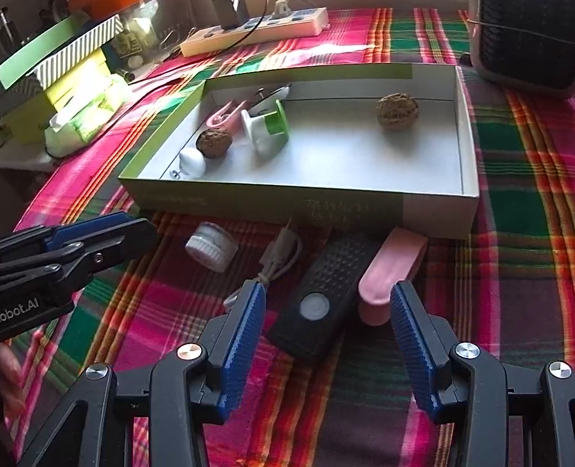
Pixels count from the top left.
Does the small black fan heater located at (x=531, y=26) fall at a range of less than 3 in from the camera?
nope
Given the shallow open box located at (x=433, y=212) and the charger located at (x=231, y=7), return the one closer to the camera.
the shallow open box
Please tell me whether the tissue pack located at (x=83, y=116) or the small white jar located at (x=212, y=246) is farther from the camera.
the tissue pack
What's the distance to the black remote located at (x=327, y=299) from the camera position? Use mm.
140 mm
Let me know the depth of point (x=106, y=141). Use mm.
364 mm
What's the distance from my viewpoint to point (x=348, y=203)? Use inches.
6.4 in
